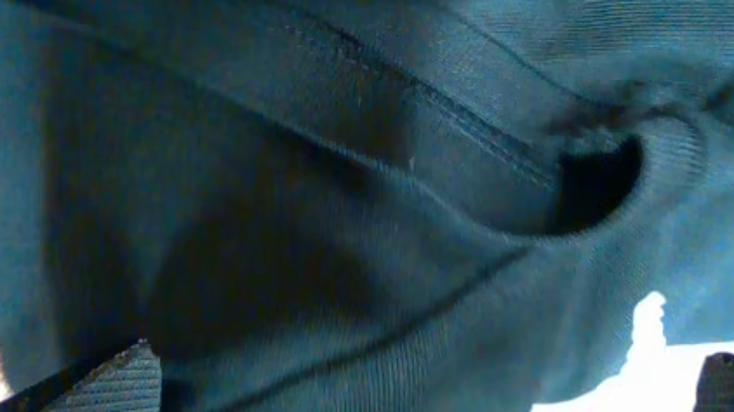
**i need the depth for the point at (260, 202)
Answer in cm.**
15.5

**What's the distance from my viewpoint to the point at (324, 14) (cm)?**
13.7

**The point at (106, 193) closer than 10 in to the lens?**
yep

